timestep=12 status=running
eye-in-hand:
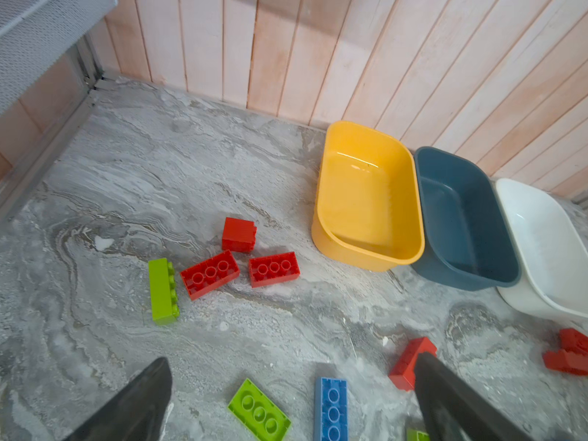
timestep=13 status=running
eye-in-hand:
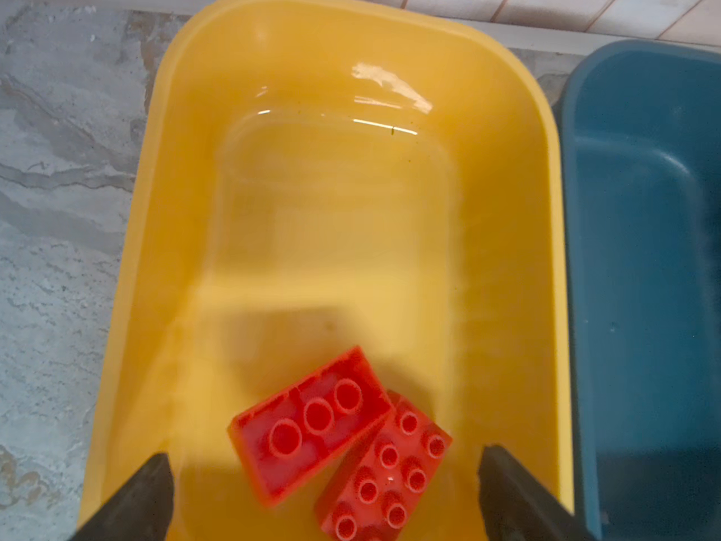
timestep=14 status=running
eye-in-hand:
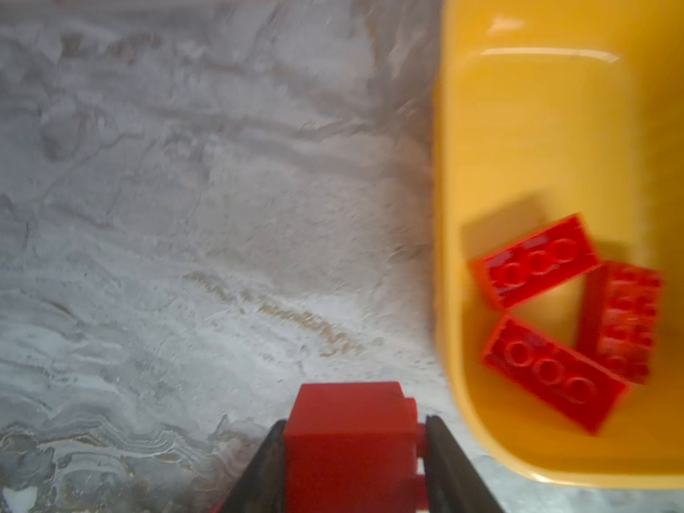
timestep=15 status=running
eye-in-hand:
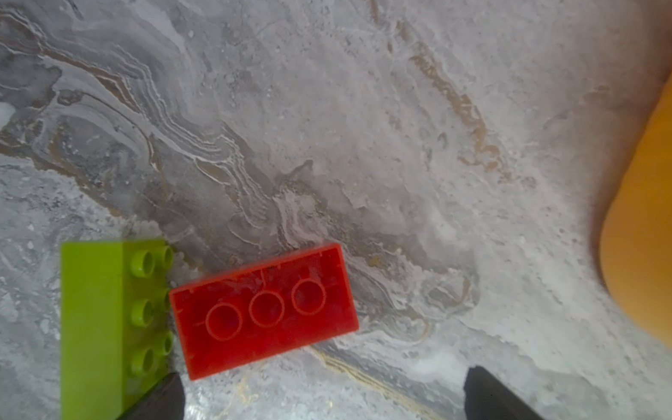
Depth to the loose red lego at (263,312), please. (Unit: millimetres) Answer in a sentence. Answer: The range from the camera to the loose red lego at (263,312) is 108 millimeters.
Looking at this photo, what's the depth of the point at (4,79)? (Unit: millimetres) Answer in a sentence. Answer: Looking through the camera, the point at (4,79) is about 114 millimeters away.
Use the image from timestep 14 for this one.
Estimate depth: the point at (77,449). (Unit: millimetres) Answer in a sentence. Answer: The distance between the lens and the point at (77,449) is 189 millimeters.
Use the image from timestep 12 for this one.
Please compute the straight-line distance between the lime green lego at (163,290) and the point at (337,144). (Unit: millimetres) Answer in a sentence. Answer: The estimated distance from the point at (337,144) to the lime green lego at (163,290) is 362 millimeters.
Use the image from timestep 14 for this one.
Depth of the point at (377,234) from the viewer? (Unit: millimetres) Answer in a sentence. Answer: The photo places the point at (377,234) at a depth of 194 millimeters.
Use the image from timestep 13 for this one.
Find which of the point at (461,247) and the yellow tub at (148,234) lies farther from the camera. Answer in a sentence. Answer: In terms of distance to the camera, between the point at (461,247) and the yellow tub at (148,234) the larger belongs to the point at (461,247).
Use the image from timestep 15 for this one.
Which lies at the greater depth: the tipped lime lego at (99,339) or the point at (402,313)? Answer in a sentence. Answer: Between the point at (402,313) and the tipped lime lego at (99,339), the one that lies farther from the camera is the point at (402,313).
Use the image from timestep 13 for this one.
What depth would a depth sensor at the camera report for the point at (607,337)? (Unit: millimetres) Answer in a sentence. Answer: In camera coordinates, the point at (607,337) has a depth of 230 millimeters.
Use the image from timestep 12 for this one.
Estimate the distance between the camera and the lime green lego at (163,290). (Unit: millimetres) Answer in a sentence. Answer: The distance between the lens and the lime green lego at (163,290) is 268 millimeters.
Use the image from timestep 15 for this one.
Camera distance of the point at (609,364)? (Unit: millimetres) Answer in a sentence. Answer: The z-distance from the camera to the point at (609,364) is 147 millimeters.
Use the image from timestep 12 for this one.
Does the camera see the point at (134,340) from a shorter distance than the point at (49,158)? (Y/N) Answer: Y
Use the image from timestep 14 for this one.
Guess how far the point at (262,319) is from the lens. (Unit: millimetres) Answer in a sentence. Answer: Measured from the camera, the point at (262,319) is 192 millimeters away.
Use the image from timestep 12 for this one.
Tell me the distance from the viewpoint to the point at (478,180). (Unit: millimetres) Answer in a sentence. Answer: The point at (478,180) sits 476 millimeters from the camera.
